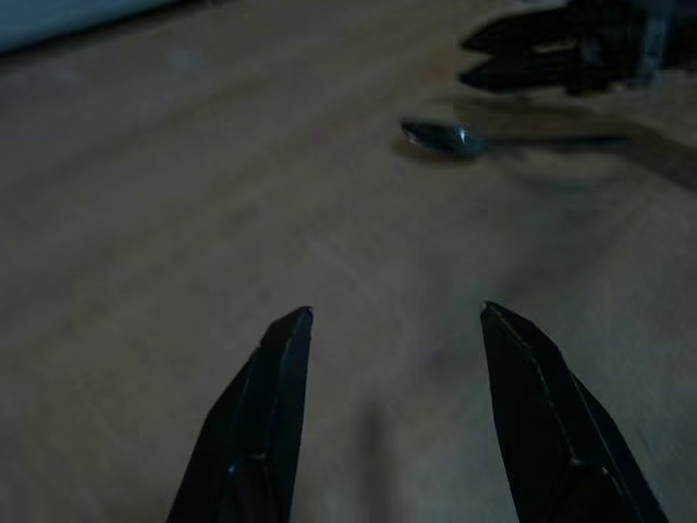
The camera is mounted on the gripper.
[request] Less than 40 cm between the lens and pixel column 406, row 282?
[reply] yes
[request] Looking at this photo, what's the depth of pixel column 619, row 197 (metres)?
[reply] Pixel column 619, row 197 sits about 0.283 m away.
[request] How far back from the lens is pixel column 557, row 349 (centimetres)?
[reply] Maybe 8.3 cm.
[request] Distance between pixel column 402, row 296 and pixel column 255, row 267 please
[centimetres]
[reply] roughly 7.8 cm
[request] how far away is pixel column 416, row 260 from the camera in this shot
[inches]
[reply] Estimated at 9.4 in.
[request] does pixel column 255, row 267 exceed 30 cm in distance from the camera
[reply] no
